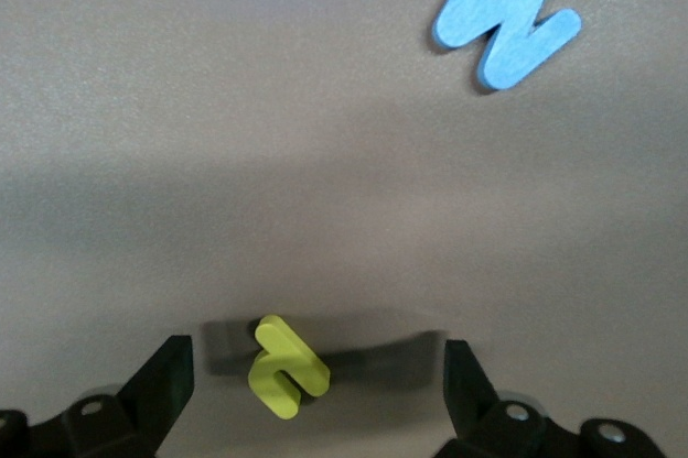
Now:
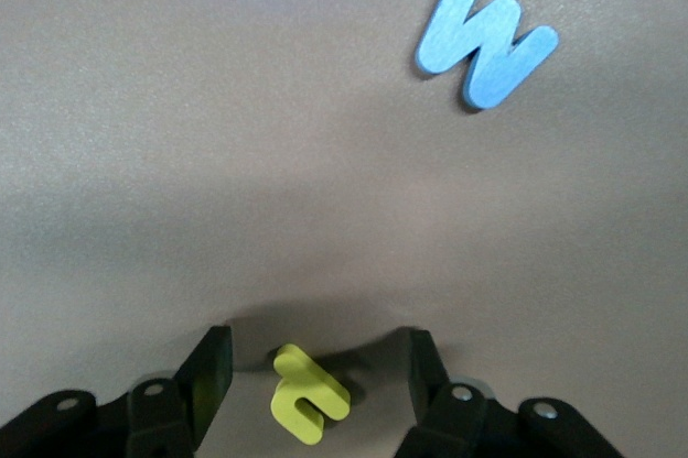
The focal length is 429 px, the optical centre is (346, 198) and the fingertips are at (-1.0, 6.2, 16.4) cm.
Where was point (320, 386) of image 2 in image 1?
[300, 360]
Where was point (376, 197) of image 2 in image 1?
[377, 172]
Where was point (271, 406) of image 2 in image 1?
[249, 377]
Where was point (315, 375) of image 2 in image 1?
[297, 349]
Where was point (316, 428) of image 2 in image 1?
[293, 403]
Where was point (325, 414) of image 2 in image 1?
[303, 389]
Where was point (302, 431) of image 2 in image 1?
[278, 404]
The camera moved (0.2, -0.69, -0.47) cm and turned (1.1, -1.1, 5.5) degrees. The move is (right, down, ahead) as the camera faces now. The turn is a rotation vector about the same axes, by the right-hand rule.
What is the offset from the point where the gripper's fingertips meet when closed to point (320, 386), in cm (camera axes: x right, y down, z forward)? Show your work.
In image 1: (300, 360)
Lens distortion: small, but the shift is too small to rely on once the turn is undone
Depth ≈ 14.9 cm
Right of the camera = (x - centre x) * depth / focal length = (320 - 346) * 14.9 / 429 = -0.9 cm
Down from the camera = (y - centre y) * depth / focal length = (386 - 198) * 14.9 / 429 = 6.5 cm
Offset = (right, down, depth) - fingertips = (-0.9, 6.5, 14.9) - (-1.0, 6.2, 16.4) = (0.1, 0.3, -1.5) cm
Between the fingers? yes
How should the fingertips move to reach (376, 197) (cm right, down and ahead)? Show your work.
In image 1: (377, 172)
Lens distortion: small
With the camera's turn undone = (377, 172) rotated by (-1.1, 1.1, -5.5) degrees = (383, 177)
Disparity in y = 177 - 197 = -20 px
Pixels from centre = 177 - 198 = -21 px
Depth = (focal length * move down - pixels from centre * move ahead) / disparity = (429 * (-0.69) - (-21) * (-0.47)) / (-20) = (-296.01 - 9.87) / (-20) = -305.88 / (-20) = 15.3 cm
Right of the camera = (x - centre x) * depth / focal length = (376 - 346) * 15.3 / 429 = 1.1 cm
Down from the camera = (y - centre y) * depth / focal length = (197 - 198) * 15.3 / 429 = 0.0 cm
Offset = (right, down, depth) - fingertips = (1.1, 0.0, 15.3) - (-1.0, 6.2, 16.4) = (2.1, -6.2, -1.1) cm
Between the fingers? no
